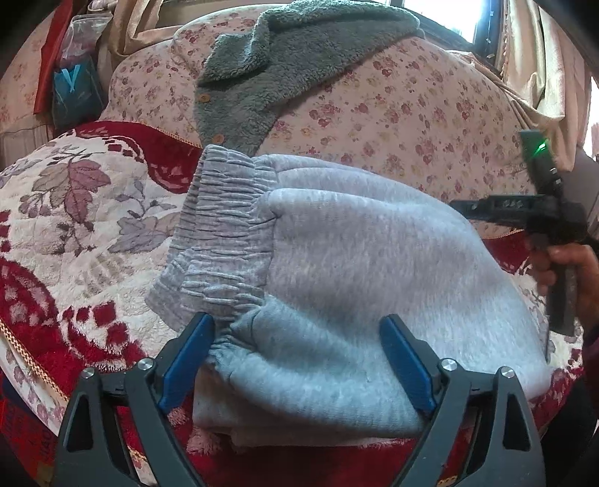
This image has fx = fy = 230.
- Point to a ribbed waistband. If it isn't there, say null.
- x=225, y=232
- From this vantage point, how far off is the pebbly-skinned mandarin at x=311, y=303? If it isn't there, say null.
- null
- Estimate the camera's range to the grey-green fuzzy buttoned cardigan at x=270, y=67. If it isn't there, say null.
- 37.7 centimeters
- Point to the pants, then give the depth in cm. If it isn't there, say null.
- x=374, y=262, 11.9 centimeters
